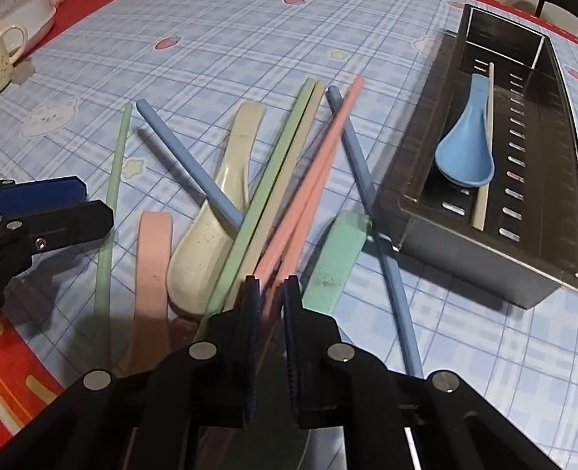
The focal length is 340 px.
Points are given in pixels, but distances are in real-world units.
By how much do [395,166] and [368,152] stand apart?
0.061 ft

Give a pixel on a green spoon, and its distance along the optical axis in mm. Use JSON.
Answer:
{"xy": [334, 262], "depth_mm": 156}

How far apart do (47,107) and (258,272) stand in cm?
27.9

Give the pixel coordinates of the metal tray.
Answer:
(565, 173)

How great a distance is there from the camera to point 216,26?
1.001ft

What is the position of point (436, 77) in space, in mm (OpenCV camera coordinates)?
(125, -126, 243)

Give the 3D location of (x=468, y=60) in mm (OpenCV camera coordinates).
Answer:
(172, -157, 259)

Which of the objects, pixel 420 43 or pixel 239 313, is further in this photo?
pixel 420 43

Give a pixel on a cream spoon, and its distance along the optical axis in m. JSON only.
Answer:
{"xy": [209, 240], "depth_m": 0.158}

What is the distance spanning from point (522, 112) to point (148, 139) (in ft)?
0.953

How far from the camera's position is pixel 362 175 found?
189mm

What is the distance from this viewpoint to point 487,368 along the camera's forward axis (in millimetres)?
130

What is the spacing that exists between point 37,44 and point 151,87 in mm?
317

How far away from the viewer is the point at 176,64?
0.872ft

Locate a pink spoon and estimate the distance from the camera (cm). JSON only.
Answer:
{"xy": [153, 262], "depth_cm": 15.0}

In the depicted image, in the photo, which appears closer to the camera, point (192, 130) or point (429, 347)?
point (429, 347)

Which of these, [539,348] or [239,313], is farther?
[539,348]

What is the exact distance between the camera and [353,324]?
146 millimetres

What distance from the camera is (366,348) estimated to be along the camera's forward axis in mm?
140

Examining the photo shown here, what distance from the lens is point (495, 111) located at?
0.721ft

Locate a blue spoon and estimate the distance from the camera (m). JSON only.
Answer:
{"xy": [465, 156], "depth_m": 0.179}

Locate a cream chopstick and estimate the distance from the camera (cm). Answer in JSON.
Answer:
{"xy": [490, 105], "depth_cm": 21.3}

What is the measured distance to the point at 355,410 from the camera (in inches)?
2.44
